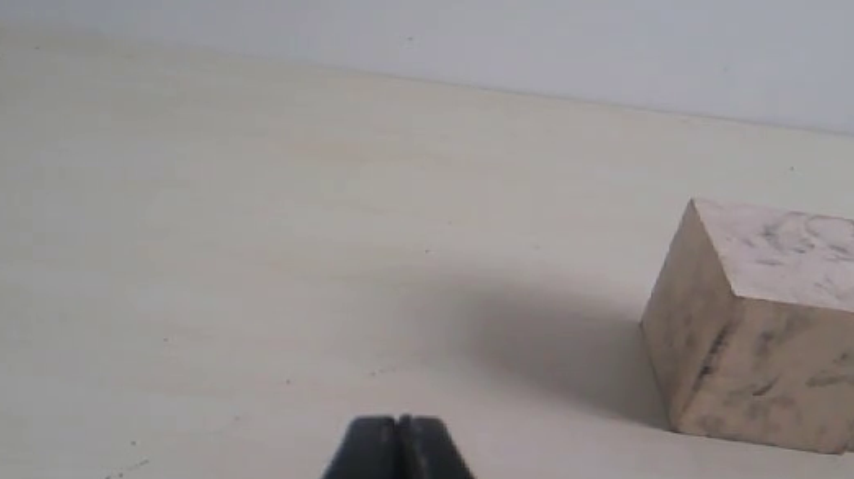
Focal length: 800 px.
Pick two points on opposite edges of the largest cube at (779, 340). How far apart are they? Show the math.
Real size ≈ 10.2 cm
Endpoints: (765, 443), (797, 213)
Size in pixels = √((797 - 765)² + (443 - 213)²) = 232 px
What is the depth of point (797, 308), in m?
0.312
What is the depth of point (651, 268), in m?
0.468
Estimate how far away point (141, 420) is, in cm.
34.2
